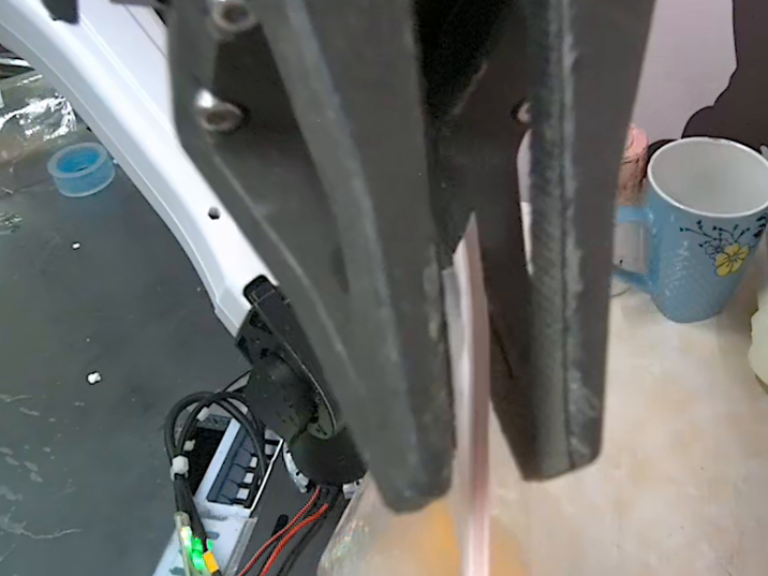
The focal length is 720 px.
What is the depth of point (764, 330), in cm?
47.4
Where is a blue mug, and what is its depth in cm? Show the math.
Pixel: (712, 185)
Edge pixels: (646, 198), (751, 256)
Size in the image = √((751 - 646)² + (256 - 198)²) = 120 px
Physical size ≈ 7.5 cm
Depth = focal length × physical size / size in the image = 720 × 7.5 / 120 = 45.0 cm
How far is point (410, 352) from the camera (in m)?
0.084
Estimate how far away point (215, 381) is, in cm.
49.2
